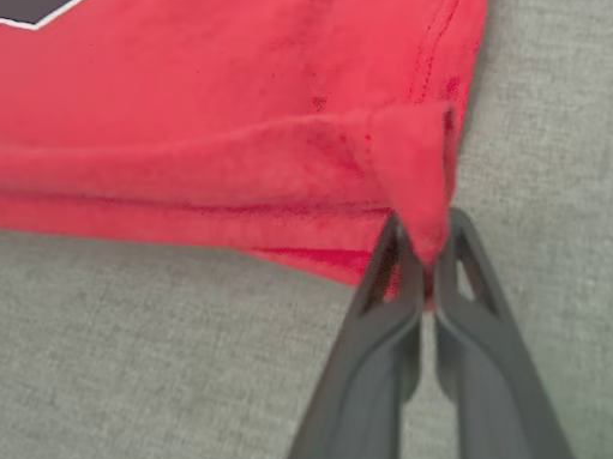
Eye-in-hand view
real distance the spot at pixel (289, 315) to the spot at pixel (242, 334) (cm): 1.3
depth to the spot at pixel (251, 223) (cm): 15.7
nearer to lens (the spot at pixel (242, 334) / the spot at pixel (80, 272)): spot at pixel (242, 334)
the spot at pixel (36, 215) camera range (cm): 18.6
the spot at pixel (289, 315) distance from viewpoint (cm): 15.3
